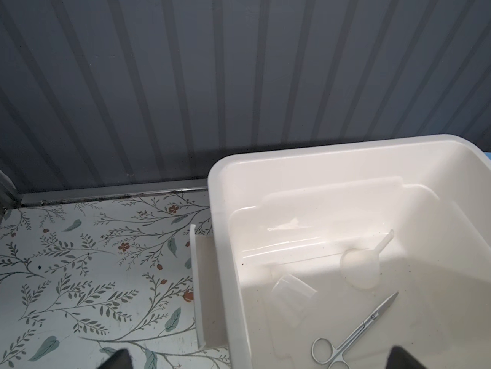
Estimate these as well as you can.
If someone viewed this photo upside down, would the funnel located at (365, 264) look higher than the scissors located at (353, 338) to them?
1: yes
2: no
2
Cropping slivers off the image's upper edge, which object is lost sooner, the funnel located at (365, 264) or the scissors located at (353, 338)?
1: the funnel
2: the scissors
1
